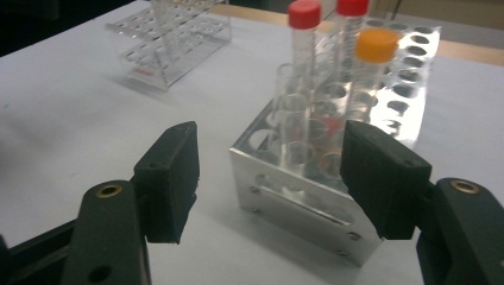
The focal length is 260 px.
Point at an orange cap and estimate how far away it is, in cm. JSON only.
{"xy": [377, 40], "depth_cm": 13.3}
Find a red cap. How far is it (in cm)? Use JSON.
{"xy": [301, 19], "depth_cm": 16.0}
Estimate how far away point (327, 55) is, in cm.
23.8
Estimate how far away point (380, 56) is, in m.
0.14
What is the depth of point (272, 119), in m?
0.18
